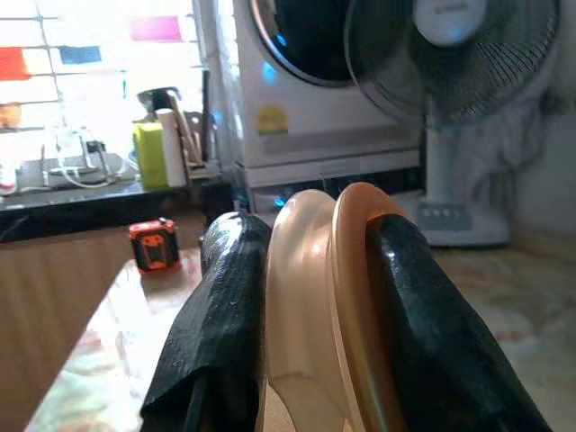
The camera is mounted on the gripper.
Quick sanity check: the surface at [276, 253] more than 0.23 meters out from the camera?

no

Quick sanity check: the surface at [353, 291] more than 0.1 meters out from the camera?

no

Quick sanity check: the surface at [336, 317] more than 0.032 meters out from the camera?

yes

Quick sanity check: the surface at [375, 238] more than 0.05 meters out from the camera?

yes

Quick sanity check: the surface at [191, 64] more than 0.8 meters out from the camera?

yes

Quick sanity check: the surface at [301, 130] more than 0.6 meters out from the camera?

yes

